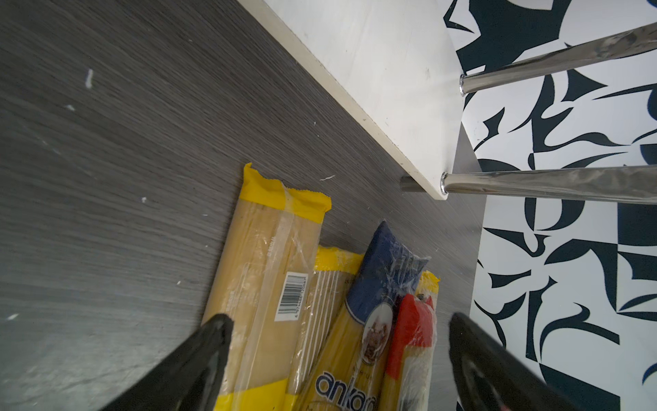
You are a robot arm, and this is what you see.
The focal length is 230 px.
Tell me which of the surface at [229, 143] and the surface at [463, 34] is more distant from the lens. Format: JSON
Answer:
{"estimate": "surface at [463, 34]"}
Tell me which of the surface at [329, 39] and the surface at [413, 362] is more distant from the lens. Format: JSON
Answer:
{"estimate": "surface at [413, 362]"}
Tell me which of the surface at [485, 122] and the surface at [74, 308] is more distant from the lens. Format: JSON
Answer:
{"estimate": "surface at [485, 122]"}
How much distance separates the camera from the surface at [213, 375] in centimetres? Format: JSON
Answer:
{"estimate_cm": 7.7}
